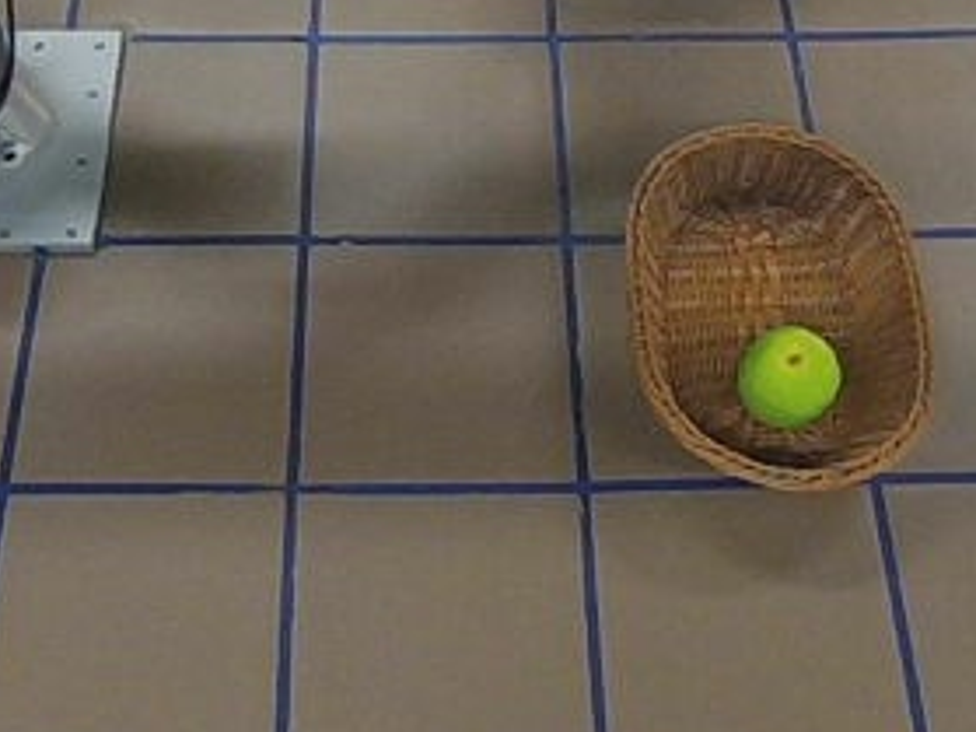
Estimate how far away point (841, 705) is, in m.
0.975
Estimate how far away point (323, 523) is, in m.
1.051
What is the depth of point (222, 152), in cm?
123.1
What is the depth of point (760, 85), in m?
1.265
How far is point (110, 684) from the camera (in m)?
0.987
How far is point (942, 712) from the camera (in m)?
0.971
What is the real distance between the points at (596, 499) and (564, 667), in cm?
14.0
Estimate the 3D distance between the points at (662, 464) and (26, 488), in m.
0.526
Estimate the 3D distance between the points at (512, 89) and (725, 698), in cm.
60.1
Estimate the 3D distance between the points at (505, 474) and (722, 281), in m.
0.262
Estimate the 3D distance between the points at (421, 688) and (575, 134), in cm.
54.2
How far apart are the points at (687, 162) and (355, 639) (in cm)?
50.4
